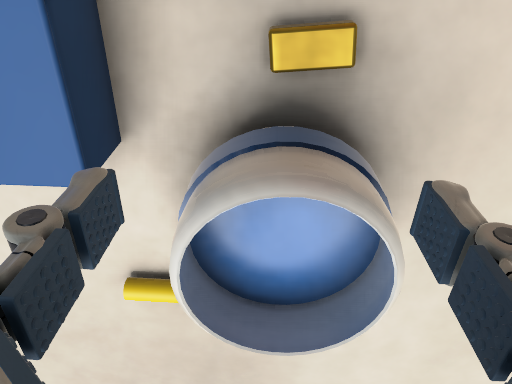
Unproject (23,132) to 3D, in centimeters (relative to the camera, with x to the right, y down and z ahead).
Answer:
(-12.6, -3.2, 20.9)

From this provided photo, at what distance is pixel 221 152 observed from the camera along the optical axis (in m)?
0.231

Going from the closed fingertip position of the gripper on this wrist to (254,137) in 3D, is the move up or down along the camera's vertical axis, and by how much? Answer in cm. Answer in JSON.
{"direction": "up", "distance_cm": 3.5}

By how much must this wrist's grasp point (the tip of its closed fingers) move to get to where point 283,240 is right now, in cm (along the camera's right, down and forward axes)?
(1.4, 2.9, 11.3)

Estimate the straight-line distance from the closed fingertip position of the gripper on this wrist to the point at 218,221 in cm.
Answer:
11.1

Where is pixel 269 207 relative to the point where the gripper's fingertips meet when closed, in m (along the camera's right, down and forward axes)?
(0.004, 0.007, 0.100)

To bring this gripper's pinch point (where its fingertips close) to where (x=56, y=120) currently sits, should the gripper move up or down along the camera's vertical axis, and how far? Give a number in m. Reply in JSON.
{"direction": "up", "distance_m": 0.041}

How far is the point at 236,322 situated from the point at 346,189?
0.131 meters

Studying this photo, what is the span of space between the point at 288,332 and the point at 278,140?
136 millimetres

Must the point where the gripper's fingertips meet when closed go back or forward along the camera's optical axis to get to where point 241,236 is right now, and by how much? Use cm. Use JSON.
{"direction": "forward", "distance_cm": 11.3}

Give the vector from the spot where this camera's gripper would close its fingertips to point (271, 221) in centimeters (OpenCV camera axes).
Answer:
(0.6, 1.6, 10.5)

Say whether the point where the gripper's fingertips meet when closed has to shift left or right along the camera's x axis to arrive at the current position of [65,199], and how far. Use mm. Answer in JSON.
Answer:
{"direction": "left", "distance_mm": 62}

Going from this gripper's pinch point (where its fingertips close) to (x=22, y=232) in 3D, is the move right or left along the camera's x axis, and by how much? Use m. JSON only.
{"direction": "left", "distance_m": 0.066}

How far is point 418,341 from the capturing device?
38.7 centimetres

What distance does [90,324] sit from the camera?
1.283 ft

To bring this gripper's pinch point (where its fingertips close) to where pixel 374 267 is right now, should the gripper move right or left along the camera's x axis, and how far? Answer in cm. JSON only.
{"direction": "right", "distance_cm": 7.4}

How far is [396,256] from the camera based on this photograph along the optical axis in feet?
0.664

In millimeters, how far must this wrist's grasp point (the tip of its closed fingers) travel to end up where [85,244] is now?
62

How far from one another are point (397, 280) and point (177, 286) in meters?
0.122

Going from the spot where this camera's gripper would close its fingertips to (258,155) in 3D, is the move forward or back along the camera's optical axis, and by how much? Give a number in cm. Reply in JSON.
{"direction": "forward", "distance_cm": 7.0}
